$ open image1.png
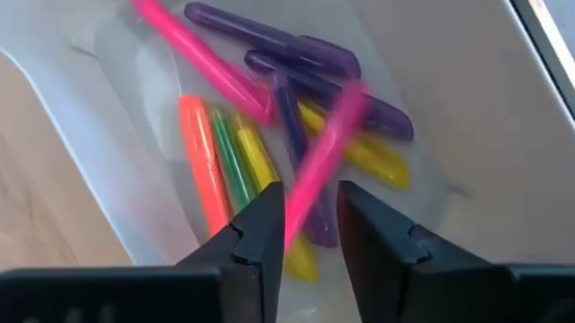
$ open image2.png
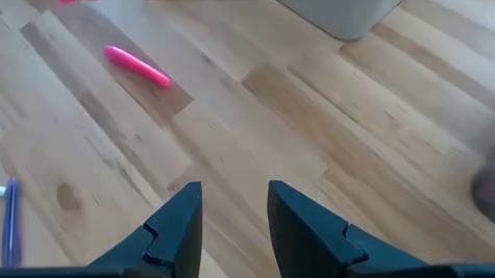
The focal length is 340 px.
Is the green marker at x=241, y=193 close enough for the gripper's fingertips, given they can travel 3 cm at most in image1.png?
no

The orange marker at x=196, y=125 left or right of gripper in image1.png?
left

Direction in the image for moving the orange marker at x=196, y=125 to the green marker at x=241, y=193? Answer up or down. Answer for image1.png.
down

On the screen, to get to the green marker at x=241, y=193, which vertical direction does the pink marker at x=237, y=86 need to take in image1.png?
down

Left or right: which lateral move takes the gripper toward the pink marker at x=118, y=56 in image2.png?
left

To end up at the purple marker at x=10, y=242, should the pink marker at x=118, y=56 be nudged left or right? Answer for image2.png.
left

